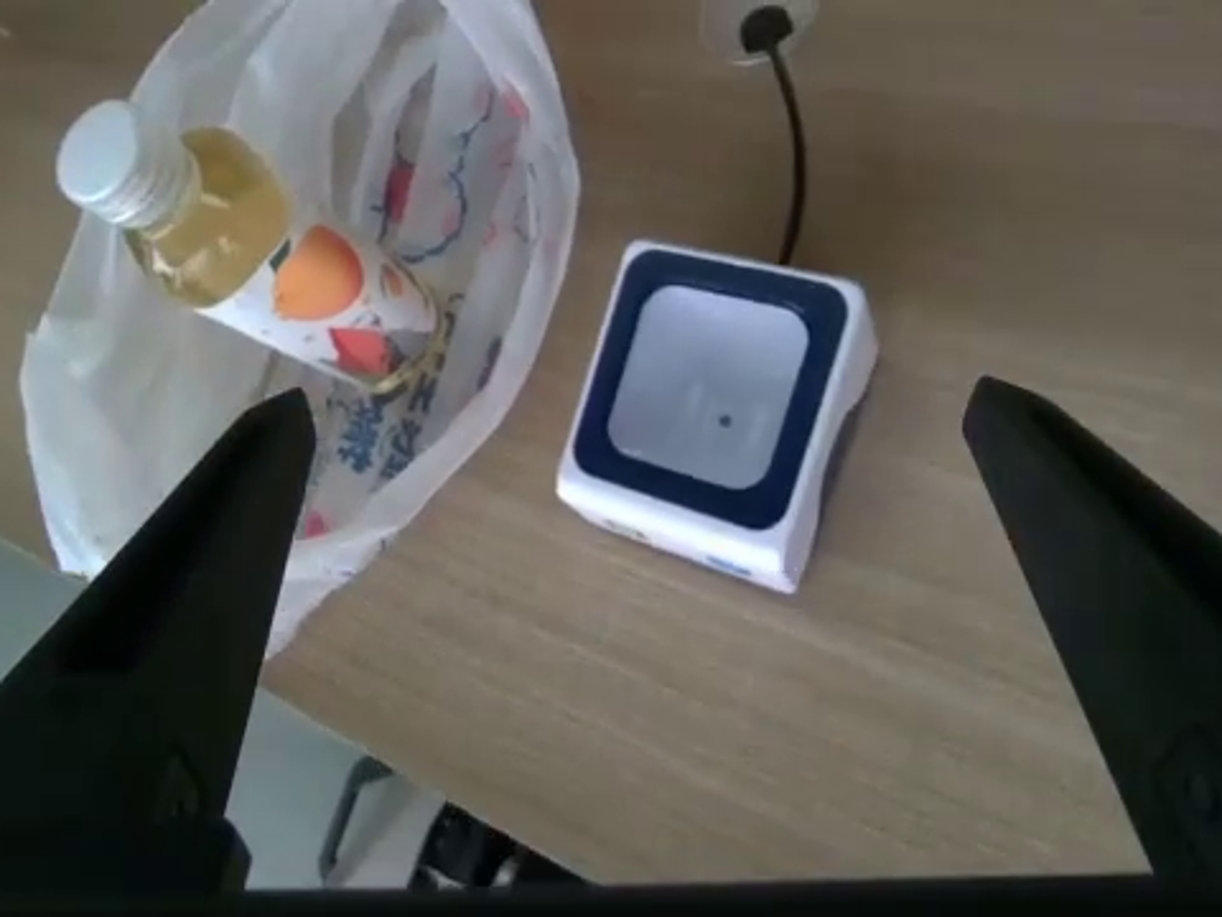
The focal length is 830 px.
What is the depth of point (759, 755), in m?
0.331
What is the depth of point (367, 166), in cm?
46.3
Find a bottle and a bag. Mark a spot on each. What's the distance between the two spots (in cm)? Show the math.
Bottle: pixel (273, 271), depth ≈ 32.3 cm
Bag: pixel (393, 100), depth ≈ 46.4 cm
Difference across the image ≈ 12.8 cm
Depth difference = 46.4 - 32.3 = 14.1 cm
Distance = sqrt(difference across the image^2 + depth difference^2) = sqrt(12.8^2 + 14.1^2) = 19.0 cm
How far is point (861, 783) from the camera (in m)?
0.316
